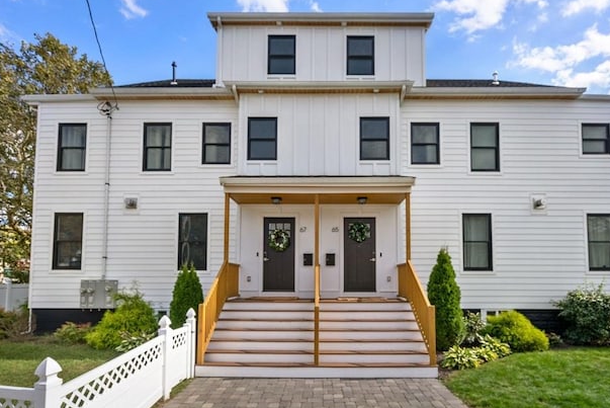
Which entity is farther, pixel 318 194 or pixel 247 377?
pixel 318 194

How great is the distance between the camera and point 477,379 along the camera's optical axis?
6799mm

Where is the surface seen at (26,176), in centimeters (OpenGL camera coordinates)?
(-1065, 105, -1680)

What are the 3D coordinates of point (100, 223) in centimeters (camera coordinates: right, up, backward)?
(-487, -46, -1043)

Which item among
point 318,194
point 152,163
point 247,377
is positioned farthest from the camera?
point 152,163

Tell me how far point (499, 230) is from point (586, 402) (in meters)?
5.09

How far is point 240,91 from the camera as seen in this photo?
10300 mm

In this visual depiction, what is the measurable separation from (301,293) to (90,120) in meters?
6.65

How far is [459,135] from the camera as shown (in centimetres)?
1059

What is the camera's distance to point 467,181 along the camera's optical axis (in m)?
10.4

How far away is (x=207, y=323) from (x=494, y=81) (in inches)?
418

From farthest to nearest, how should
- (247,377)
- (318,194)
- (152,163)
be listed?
(152,163) → (318,194) → (247,377)

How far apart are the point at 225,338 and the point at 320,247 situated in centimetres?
331

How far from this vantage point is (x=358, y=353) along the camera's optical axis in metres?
7.63

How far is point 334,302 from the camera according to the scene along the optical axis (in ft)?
29.5

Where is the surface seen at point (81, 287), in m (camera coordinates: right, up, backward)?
(-5.22, -1.94, -10.23)

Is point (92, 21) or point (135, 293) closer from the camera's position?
point (92, 21)

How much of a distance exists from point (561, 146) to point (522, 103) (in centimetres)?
139

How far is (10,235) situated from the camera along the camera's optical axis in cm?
1749

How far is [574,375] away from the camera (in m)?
6.94

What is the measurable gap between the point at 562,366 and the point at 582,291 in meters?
3.35

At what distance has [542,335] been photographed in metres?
8.78

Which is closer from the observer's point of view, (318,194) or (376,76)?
(318,194)
